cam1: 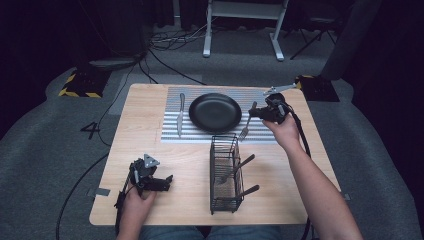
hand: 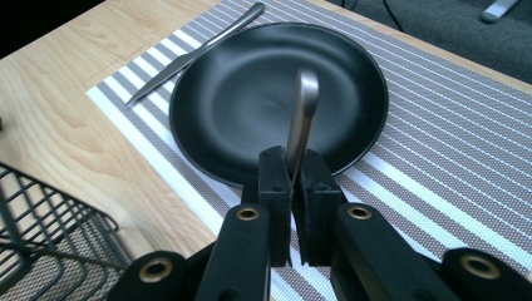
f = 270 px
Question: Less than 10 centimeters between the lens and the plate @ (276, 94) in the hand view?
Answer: No

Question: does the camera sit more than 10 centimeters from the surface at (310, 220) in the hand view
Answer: No

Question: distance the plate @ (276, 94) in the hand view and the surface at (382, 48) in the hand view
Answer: 14.2 centimeters

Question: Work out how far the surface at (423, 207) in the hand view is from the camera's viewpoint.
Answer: 22.3 centimeters

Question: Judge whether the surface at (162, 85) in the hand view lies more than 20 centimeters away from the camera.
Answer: Yes

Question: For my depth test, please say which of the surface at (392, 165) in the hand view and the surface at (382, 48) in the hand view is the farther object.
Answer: The surface at (382, 48) in the hand view

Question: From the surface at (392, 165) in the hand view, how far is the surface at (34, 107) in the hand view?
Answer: 42.0 centimeters

